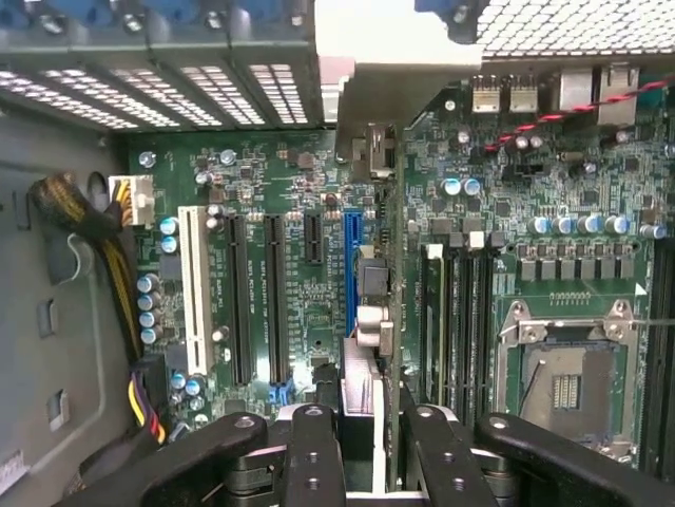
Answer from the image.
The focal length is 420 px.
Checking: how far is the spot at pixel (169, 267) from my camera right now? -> 21.4 centimeters.
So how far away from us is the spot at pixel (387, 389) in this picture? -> 12.1 centimeters.
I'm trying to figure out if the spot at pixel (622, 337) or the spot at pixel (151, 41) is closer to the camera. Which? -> The spot at pixel (151, 41).
